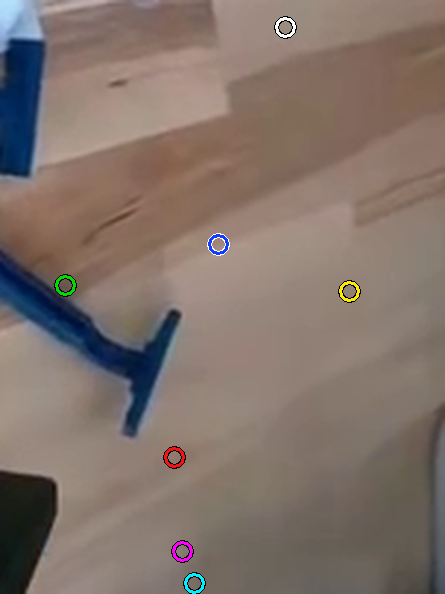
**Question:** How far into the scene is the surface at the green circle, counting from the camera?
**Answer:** 29.5 centimetres.

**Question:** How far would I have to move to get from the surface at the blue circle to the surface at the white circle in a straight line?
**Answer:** 7.8 centimetres.

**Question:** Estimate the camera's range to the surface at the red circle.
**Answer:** 33.3 centimetres.

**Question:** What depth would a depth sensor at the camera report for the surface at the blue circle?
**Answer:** 32.4 centimetres.

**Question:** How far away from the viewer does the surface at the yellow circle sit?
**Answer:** 36.5 centimetres.

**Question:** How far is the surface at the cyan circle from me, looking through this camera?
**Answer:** 35.0 centimetres.

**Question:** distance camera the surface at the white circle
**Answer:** 32.1 centimetres.

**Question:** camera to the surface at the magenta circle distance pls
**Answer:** 34.4 centimetres.

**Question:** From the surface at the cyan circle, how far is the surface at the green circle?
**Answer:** 12.0 centimetres.

